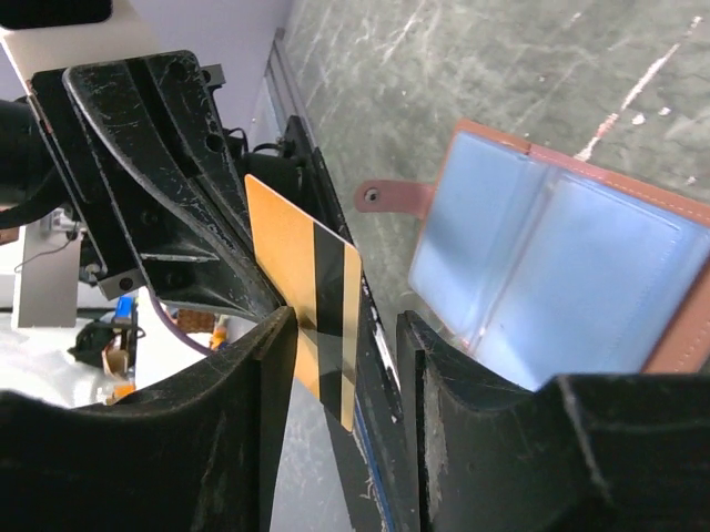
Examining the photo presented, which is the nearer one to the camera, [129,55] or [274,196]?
[274,196]

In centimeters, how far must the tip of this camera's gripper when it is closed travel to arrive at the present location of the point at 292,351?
2.6

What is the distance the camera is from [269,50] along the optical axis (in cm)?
64.1

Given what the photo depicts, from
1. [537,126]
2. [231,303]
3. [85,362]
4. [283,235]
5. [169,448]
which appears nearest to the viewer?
[169,448]

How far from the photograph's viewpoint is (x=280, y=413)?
0.380ft

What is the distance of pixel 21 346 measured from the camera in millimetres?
2660

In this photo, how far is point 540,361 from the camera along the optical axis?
177 millimetres

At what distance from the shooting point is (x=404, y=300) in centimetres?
28.6

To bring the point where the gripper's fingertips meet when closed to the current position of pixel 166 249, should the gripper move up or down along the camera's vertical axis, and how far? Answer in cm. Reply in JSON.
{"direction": "up", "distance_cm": 2.2}

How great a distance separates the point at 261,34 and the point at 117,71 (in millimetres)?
521

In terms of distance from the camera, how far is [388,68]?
0.324 meters

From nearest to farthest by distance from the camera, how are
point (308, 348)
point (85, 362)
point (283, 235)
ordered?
1. point (283, 235)
2. point (308, 348)
3. point (85, 362)

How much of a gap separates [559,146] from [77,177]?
20.1 cm

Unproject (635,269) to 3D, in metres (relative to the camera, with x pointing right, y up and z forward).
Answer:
(0.091, -0.002, 0.145)

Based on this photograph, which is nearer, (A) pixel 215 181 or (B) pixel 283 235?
(B) pixel 283 235

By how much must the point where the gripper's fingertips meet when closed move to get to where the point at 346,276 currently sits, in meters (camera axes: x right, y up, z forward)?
(-0.001, 0.013, -0.031)

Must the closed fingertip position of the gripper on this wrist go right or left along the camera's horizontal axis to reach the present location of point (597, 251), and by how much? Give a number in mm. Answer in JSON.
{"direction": "right", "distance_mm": 89}

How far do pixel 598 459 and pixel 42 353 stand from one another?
3333mm

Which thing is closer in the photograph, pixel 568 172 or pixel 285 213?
pixel 285 213

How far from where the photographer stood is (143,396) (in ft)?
0.249

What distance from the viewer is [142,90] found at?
0.173 meters

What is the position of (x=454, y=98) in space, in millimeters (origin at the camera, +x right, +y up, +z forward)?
(53, 96, 252)

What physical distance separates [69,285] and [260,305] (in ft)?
3.341

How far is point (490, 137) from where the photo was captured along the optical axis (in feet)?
0.700

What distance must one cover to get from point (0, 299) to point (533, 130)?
3.374 meters

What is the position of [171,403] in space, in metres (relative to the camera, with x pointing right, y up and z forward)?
(-0.031, -0.023, 0.070)

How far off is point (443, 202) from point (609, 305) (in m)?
0.107
